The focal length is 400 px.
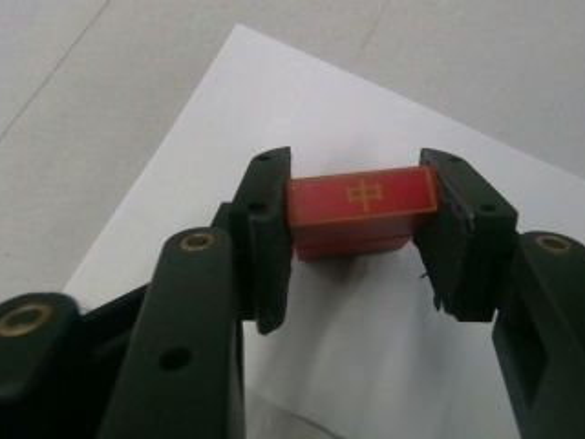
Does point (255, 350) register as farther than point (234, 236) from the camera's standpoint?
Yes

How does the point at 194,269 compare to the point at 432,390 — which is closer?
the point at 194,269

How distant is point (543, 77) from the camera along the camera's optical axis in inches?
5.45

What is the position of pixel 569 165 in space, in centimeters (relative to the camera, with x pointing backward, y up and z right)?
(-13.0, 1.9, 9.7)

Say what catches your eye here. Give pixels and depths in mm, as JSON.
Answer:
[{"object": "small red block", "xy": [361, 214], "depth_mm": 90}, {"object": "white paper sheet", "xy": [342, 357], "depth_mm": 117}]

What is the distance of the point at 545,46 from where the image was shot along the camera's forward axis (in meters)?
0.142

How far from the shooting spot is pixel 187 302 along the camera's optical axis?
0.206 ft

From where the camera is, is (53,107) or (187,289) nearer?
(187,289)

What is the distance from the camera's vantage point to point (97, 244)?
0.129 meters

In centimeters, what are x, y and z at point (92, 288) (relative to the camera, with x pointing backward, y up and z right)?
(-12.6, -2.1, -6.0)

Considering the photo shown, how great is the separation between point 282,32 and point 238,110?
3.6 centimetres

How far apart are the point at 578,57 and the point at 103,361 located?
178 mm

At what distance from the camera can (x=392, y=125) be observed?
5.32 inches

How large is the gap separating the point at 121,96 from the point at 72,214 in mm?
44

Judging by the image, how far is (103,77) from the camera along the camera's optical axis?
145mm

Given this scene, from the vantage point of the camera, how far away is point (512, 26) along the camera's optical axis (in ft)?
0.474

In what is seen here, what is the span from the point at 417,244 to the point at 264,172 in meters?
0.046

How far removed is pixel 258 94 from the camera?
0.140 m
